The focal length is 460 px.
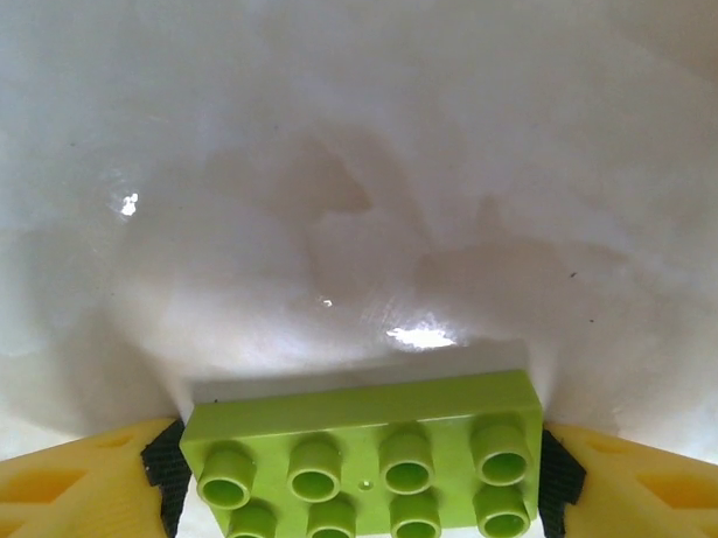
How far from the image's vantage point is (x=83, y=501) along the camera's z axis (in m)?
0.060

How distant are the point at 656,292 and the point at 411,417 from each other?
0.150ft

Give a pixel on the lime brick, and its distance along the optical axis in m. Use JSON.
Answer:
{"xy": [364, 453], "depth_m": 0.082}

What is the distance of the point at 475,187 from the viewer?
67 millimetres

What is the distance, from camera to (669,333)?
0.079 m

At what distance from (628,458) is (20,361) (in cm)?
10.8

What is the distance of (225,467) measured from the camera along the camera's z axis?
3.08 inches

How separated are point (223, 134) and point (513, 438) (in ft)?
0.217

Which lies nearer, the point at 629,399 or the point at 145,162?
the point at 145,162

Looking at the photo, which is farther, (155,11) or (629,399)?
(629,399)

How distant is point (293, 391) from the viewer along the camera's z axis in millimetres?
86

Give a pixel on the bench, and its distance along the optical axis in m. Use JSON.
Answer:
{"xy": [364, 167], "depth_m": 0.066}

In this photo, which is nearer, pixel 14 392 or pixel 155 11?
pixel 155 11

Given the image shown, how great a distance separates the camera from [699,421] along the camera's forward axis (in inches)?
3.49

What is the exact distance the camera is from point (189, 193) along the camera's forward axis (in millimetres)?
68

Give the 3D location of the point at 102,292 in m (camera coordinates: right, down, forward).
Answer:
(-0.043, 0.004, 0.076)

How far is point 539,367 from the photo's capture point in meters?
0.083

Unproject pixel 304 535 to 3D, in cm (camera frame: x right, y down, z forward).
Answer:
(-1.1, 5.4, 9.2)

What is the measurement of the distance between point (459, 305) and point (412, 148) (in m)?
0.027
